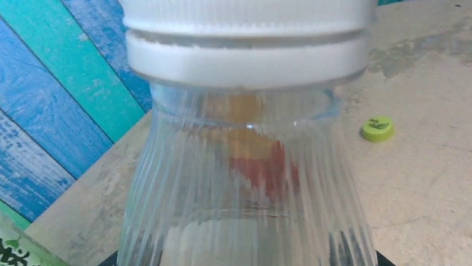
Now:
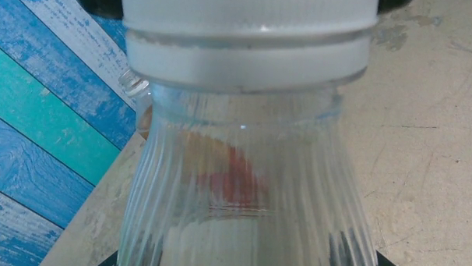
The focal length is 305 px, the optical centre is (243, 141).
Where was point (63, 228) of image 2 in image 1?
[75, 179]
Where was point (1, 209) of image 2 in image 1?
[19, 146]
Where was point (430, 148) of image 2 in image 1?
out of view
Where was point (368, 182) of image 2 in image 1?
[420, 205]
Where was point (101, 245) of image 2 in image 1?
[111, 204]
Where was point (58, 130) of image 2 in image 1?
[88, 79]
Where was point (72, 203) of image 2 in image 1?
[89, 155]
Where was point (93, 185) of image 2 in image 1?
[113, 142]
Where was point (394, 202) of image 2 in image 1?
[450, 234]
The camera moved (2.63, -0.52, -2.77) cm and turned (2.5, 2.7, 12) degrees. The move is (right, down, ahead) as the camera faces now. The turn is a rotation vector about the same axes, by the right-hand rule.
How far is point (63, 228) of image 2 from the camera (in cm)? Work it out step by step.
In image 1: (75, 179)
Lens distortion: small
Without the rotation = (75, 179) rotated by (-2.5, -2.7, -12) degrees = (68, 231)
Parallax in x = 68 - 63 = 5 px, too small to triangulate
Depth ≈ 55.7 cm
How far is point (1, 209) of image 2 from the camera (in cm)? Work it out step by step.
In image 1: (19, 146)
Lens distortion: small
Without the rotation = (19, 146) rotated by (-2.5, -2.7, -12) degrees = (3, 210)
Parallax in x = 3 - 1 = 2 px, too small to triangulate
Depth ≈ 49.3 cm
